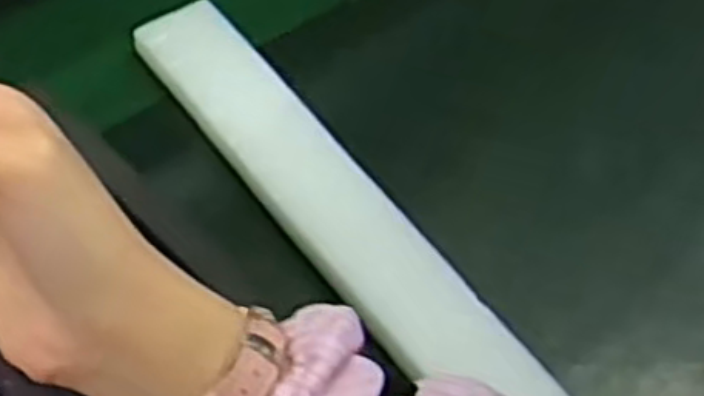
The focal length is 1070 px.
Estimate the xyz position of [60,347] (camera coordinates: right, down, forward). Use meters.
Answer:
(-0.090, 0.046, 0.328)

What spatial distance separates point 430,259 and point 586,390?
0.11 metres

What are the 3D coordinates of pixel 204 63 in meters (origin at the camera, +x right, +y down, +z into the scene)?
(-0.095, -0.086, 0.686)

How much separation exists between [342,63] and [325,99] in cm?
2.8

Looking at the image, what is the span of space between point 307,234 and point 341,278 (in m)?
0.03

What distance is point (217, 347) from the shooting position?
1.105 ft

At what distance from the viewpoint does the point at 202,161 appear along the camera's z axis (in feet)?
2.19

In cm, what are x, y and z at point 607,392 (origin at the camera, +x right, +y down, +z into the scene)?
(13.7, 10.5, 58.5)

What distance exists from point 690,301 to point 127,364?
0.44 m

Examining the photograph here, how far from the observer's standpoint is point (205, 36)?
0.70 metres

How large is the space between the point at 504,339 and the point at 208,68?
0.26m

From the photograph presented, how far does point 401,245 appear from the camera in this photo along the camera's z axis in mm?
610

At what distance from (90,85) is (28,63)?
0.04m

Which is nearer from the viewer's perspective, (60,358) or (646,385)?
(60,358)

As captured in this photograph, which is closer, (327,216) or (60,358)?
(60,358)

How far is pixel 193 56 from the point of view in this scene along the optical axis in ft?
2.27

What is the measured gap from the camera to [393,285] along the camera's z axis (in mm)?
605

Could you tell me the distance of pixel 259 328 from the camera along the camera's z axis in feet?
1.15

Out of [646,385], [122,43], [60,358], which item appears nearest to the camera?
[60,358]

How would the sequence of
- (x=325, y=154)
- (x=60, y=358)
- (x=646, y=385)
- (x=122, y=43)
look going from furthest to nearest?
(x=122, y=43) → (x=325, y=154) → (x=646, y=385) → (x=60, y=358)

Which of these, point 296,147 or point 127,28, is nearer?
point 296,147

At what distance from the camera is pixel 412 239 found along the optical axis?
61.3 cm

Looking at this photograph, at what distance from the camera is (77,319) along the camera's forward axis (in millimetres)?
321
